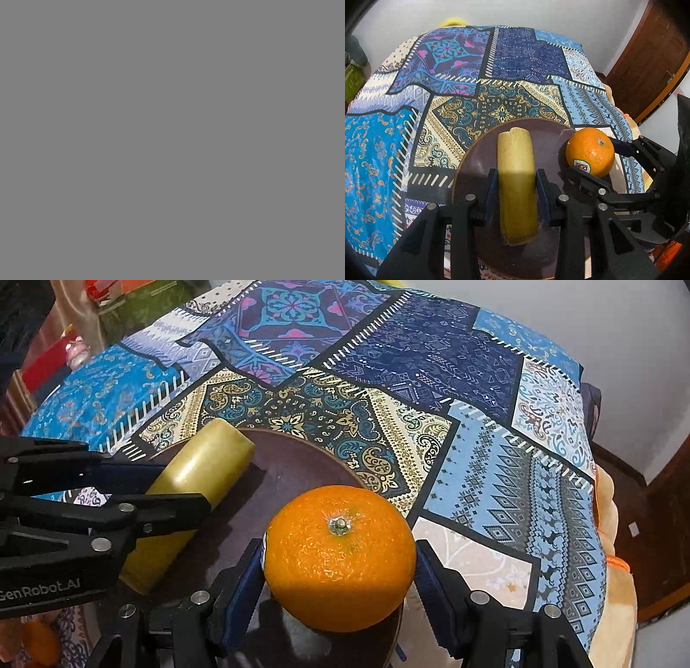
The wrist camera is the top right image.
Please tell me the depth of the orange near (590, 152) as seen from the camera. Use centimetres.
Around 12.1 centimetres.
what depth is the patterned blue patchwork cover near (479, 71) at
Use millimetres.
Around 231 millimetres.
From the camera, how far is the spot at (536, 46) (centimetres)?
Around 29.6 centimetres.
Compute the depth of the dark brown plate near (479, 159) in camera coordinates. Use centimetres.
Around 13.0 centimetres.
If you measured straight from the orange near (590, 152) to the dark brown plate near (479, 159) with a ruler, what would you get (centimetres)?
Around 11.5 centimetres.
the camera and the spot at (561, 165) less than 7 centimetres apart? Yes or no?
No.
